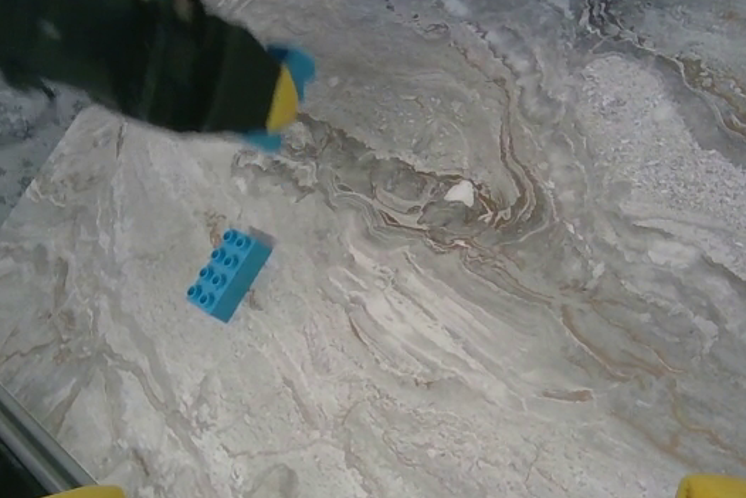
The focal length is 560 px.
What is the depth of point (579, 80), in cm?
35.7
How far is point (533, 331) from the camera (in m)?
0.305
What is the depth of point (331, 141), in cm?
43.6
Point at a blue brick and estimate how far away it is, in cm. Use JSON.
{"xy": [226, 281], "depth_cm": 39.7}
